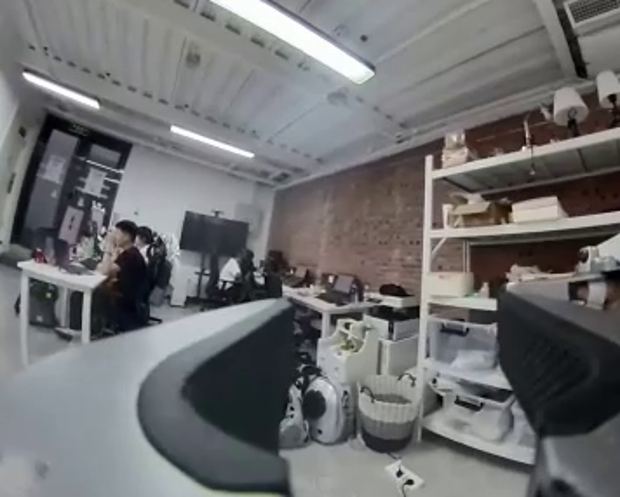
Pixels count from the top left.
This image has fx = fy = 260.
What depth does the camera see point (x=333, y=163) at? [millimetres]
Approximately 4193 mm.
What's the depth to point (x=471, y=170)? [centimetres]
Approximately 140.1 cm.
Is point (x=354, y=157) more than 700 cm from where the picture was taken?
No.
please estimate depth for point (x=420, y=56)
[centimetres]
Approximately 164.6 cm.
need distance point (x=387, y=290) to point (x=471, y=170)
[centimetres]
Approximately 129.3 cm.
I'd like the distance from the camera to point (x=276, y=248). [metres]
Approximately 5.423 m.
